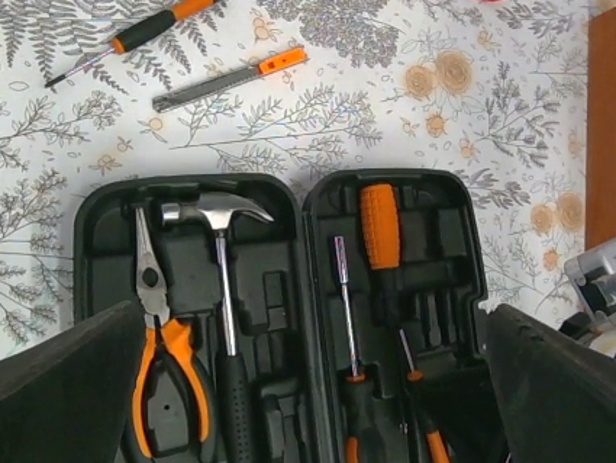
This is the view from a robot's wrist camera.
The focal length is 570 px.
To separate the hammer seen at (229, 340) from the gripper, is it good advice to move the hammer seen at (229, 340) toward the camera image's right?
no

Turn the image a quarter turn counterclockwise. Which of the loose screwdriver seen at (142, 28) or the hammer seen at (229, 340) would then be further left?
the loose screwdriver

